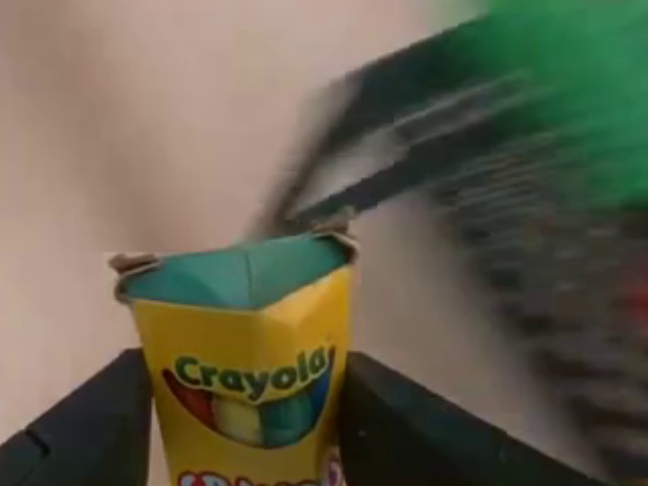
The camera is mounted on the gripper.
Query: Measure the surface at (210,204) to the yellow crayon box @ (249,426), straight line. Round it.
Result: 24cm
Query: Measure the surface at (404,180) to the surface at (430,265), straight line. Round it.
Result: 5cm
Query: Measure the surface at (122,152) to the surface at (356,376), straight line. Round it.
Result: 25cm
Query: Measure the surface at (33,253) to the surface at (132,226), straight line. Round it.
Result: 5cm
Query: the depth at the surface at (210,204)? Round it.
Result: 32cm
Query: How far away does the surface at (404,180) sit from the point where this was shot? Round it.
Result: 36cm
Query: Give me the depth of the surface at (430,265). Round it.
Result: 35cm
